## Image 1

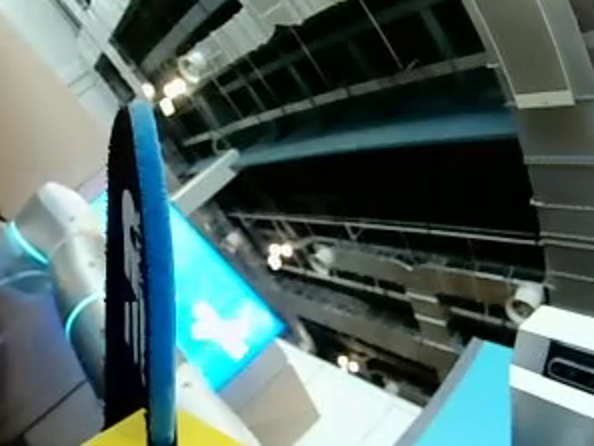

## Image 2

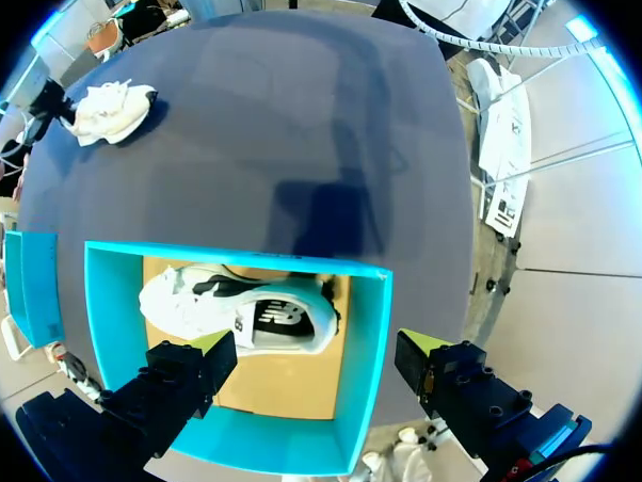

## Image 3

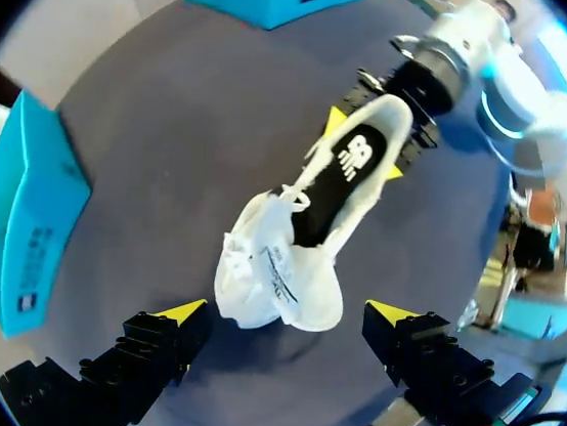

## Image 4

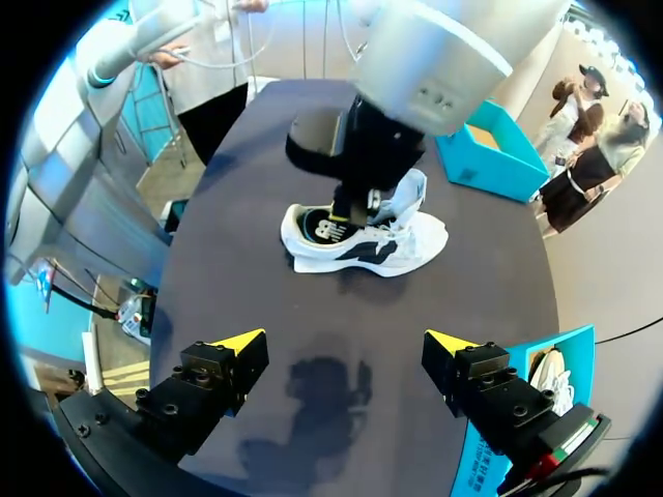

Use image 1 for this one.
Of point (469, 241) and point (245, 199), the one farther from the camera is point (245, 199).
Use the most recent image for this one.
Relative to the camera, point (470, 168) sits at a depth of 0.43 m.
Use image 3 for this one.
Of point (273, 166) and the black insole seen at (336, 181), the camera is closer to the black insole seen at (336, 181).
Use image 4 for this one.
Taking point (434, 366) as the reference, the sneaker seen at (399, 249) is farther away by 0.26 m.
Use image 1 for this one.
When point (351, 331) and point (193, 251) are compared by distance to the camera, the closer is point (193, 251).
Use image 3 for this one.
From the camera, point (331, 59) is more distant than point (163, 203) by 0.05 m.
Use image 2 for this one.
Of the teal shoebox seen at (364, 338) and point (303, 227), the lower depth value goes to the teal shoebox seen at (364, 338).
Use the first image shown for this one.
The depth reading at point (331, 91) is 6.24 m.
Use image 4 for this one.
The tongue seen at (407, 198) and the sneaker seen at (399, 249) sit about 0.09 m from each other.
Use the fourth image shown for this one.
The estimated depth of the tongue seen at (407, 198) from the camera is 0.30 m.
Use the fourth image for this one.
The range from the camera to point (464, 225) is 0.44 m.
